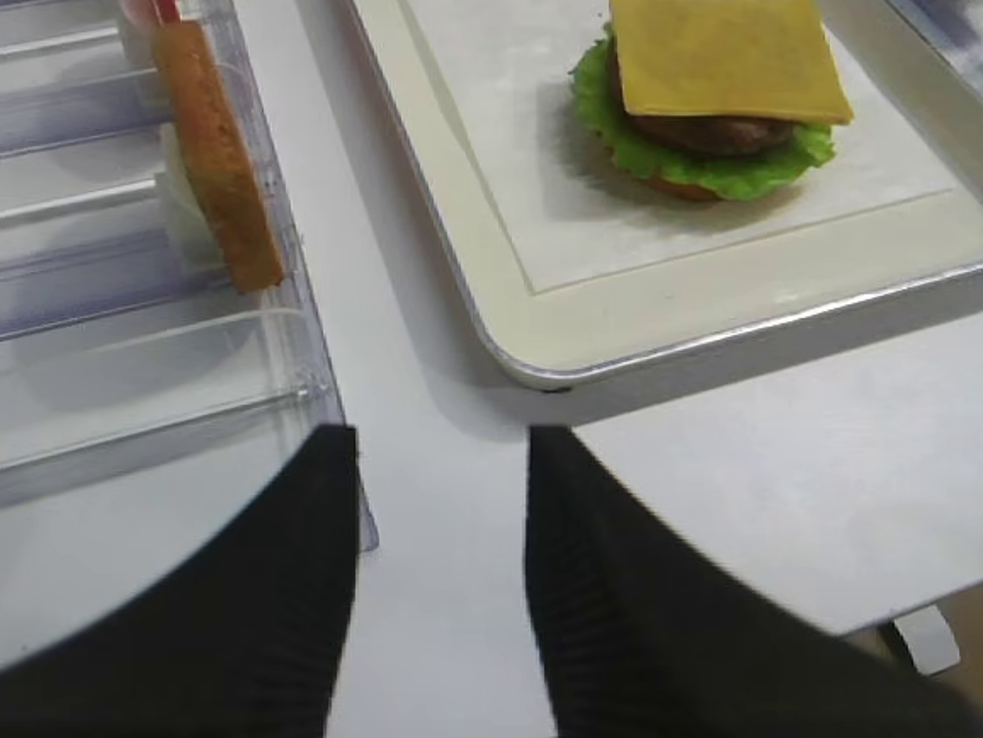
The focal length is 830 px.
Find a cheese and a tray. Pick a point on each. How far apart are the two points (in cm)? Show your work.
Cheese: at (704, 48), depth ~ 35.2 cm
Tray: at (568, 337), depth ~ 32.7 cm
Difference in the image plane ~ 13.5 cm
Depth difference = 35.2 - 32.7 = 2.5 cm
Total distance = sqrt(difference in the image plane**2 + depth difference**2) = sqrt(13.5**2 + 2.5**2) = 13.7 cm
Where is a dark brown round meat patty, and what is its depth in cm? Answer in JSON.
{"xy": [698, 135], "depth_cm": 33.9}
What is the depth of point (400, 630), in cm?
26.7
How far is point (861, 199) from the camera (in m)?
0.366
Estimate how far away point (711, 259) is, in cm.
34.8
